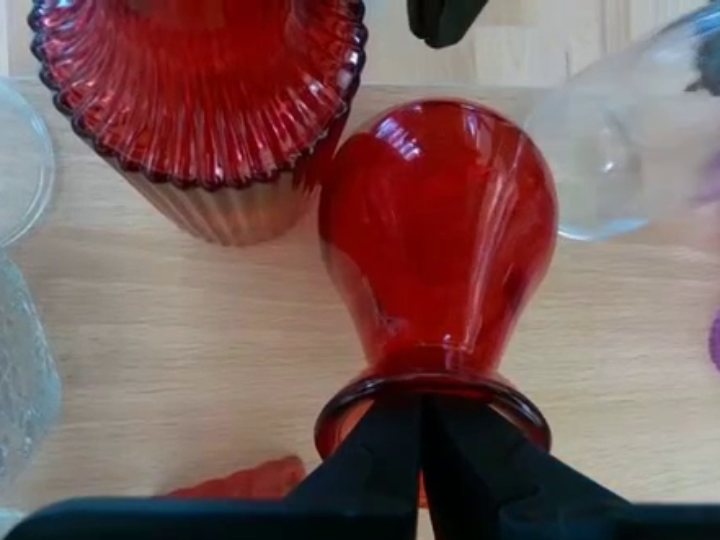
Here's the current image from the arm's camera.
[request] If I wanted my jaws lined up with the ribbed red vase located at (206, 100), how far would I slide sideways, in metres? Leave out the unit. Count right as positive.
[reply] -0.038
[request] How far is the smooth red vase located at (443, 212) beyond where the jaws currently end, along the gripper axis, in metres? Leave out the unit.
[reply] 0.011
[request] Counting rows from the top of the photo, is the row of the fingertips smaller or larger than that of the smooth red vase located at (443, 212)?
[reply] larger
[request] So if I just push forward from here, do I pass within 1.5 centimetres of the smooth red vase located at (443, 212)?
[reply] nope
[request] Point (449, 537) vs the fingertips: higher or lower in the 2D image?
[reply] lower
